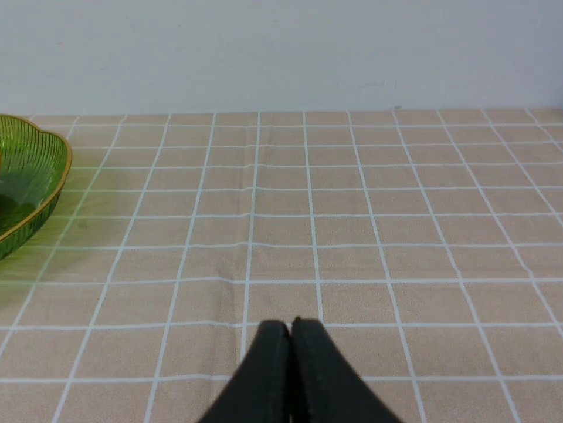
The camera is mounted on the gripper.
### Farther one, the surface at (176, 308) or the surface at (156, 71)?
the surface at (156, 71)

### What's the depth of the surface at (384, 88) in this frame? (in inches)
about 23.1 inches

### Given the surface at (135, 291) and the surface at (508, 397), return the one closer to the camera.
the surface at (508, 397)

